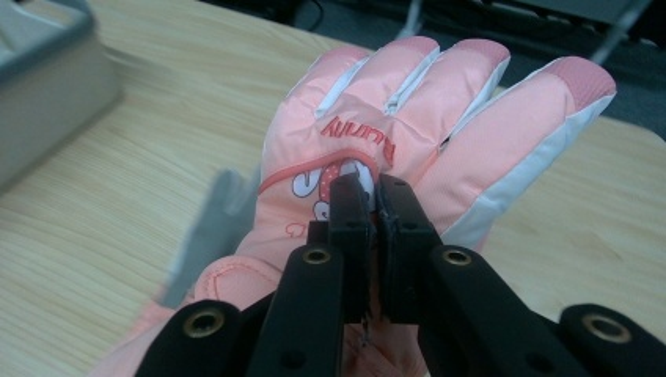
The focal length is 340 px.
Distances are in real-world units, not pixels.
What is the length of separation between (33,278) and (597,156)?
50.8 centimetres

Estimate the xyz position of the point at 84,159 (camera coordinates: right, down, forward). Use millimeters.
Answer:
(-226, -26, 308)

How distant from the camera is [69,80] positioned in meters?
0.29

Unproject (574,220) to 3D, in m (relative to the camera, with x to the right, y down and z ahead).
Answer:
(0.214, 0.029, 0.300)

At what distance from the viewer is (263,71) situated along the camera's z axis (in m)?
0.40

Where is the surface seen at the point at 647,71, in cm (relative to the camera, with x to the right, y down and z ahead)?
(144.5, -53.5, 155.7)

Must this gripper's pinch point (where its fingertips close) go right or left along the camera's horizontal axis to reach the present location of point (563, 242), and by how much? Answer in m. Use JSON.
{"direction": "right", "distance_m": 0.186}

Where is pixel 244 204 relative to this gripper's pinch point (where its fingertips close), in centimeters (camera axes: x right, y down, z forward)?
(-8.1, 0.7, 16.6)

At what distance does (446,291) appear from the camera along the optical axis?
0.06 m

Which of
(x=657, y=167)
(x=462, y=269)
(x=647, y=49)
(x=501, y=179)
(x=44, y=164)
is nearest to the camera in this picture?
(x=462, y=269)

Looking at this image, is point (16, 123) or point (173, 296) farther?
point (16, 123)

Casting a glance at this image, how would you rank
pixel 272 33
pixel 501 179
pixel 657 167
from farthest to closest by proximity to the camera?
pixel 272 33 → pixel 657 167 → pixel 501 179

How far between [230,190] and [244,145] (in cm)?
6.0

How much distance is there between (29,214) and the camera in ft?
0.89

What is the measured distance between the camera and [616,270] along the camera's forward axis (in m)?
0.27

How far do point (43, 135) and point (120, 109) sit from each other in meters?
0.07

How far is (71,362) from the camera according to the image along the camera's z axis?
0.21 m

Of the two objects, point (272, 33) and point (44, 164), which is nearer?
point (44, 164)

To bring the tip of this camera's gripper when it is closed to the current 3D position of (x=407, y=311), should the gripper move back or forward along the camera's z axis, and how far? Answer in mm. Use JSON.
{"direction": "back", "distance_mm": 31}

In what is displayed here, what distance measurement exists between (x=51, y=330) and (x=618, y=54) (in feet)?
7.29

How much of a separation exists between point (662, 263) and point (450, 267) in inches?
12.93

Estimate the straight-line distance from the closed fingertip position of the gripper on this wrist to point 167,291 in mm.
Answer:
194

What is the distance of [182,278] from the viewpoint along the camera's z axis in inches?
9.68

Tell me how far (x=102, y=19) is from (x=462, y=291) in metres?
0.56

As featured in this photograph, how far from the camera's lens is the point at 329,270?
0.07m

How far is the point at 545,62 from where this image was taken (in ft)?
4.96

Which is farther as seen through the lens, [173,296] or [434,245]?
[173,296]
